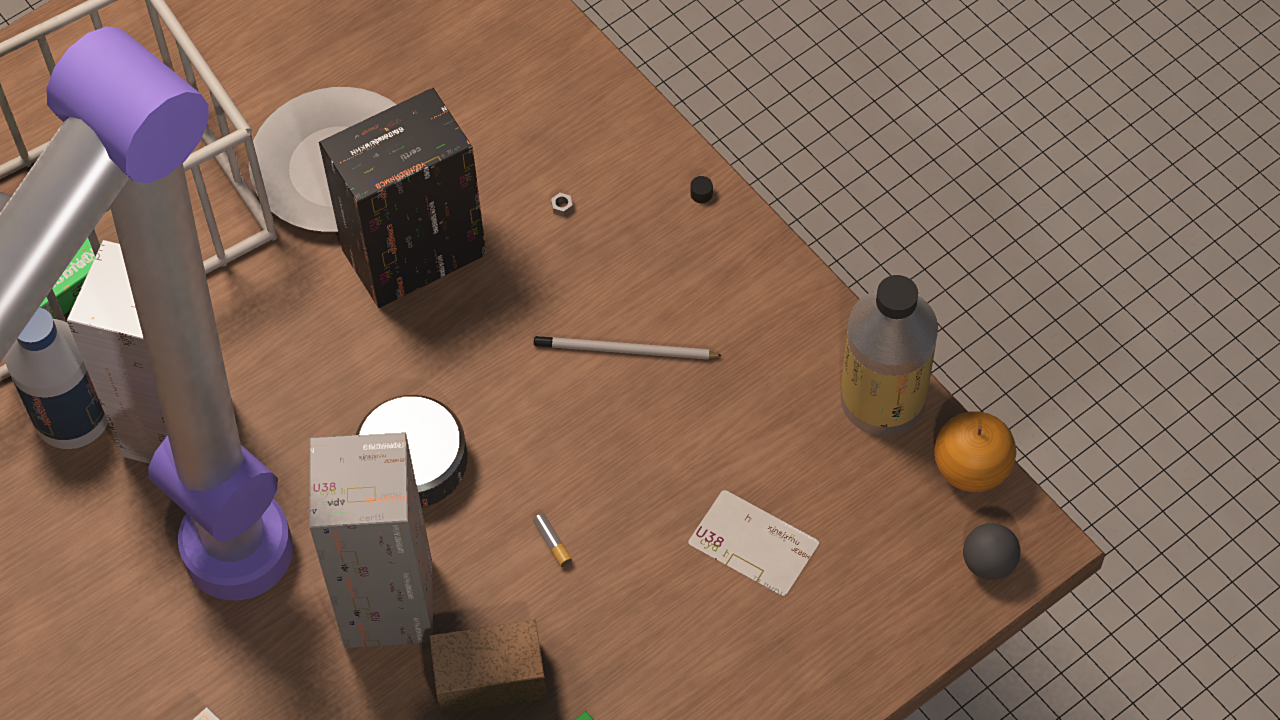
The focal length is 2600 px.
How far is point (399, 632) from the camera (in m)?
1.92
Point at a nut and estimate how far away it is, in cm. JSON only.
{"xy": [561, 210], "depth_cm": 211.8}
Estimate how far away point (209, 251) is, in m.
2.11
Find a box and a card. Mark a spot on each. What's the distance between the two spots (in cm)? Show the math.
Box: pixel (488, 667), depth ≈ 188.6 cm
Card: pixel (753, 542), depth ≈ 197.8 cm
Gap in the image plane ≈ 21.3 cm
Depth gap = 197.8 - 188.6 = 9.2 cm
Distance = √(gap in the image plane² + depth gap²) = √(21.3² + 9.2²) = 23.2 cm
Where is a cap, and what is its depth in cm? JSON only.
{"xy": [701, 189], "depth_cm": 212.1}
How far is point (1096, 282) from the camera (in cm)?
288.2
